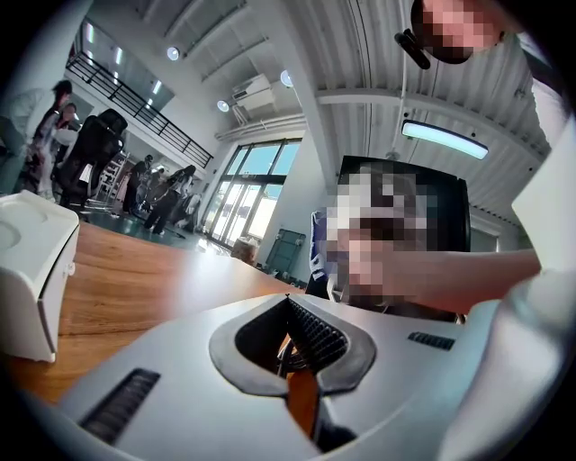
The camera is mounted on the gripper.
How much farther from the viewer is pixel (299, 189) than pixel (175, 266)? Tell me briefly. I'd say 3.01 meters.
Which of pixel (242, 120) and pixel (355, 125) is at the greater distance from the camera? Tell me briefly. Pixel (242, 120) is the more distant one.
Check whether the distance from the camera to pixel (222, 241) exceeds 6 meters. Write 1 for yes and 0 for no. 0
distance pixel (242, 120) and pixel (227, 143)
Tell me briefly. Roughly 1.50 meters.
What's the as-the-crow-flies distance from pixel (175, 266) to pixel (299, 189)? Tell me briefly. 3.29 meters or so.
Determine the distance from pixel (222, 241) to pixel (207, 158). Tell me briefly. About 4.37 meters, straight-line.
